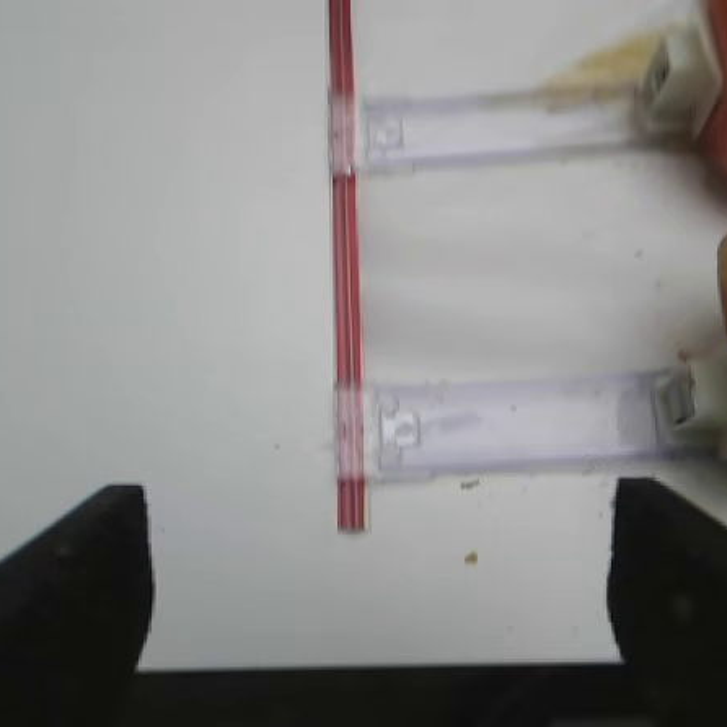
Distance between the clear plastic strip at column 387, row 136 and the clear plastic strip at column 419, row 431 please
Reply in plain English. It comes to 135 millimeters.
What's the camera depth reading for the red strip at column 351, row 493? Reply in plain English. I'd estimate 303 millimeters.
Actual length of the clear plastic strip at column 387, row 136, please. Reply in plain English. Maybe 123 millimeters.
